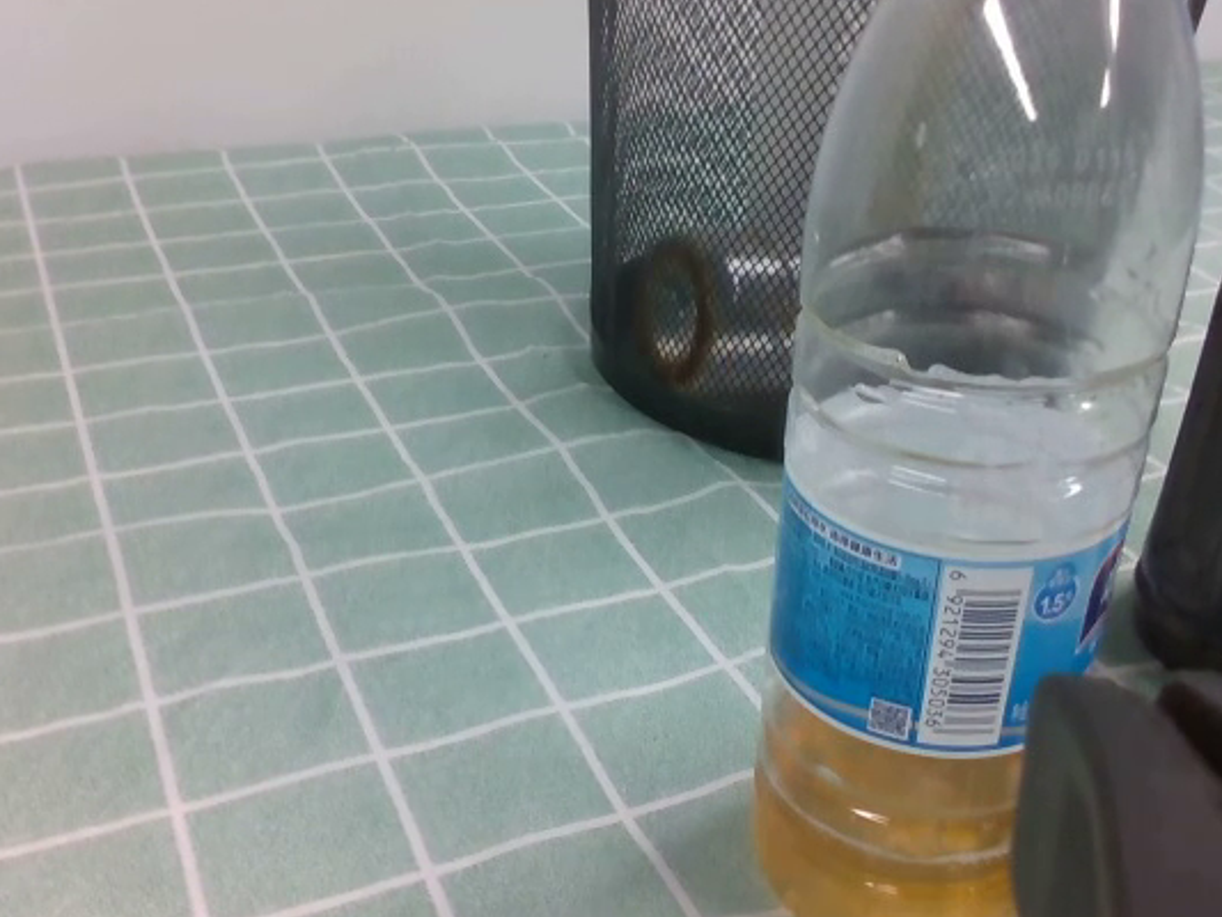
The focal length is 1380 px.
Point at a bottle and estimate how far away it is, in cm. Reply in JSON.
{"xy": [1000, 218], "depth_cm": 21.7}
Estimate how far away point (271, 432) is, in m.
0.47
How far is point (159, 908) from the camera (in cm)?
29.6
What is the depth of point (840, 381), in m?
0.23
